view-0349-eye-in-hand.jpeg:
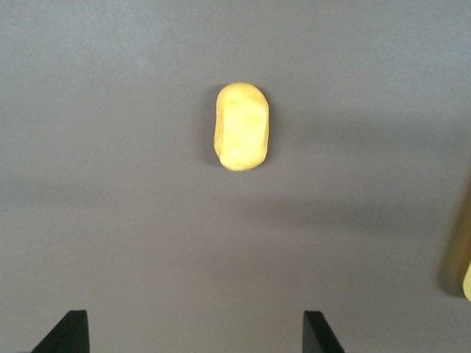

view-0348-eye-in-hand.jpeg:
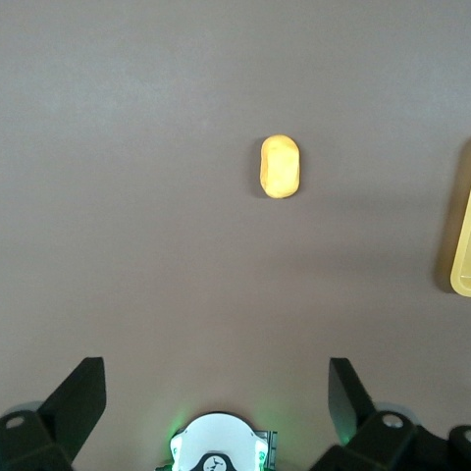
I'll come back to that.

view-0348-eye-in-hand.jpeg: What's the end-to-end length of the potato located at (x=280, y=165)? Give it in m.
0.093
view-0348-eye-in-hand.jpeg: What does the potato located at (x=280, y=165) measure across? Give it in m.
0.059
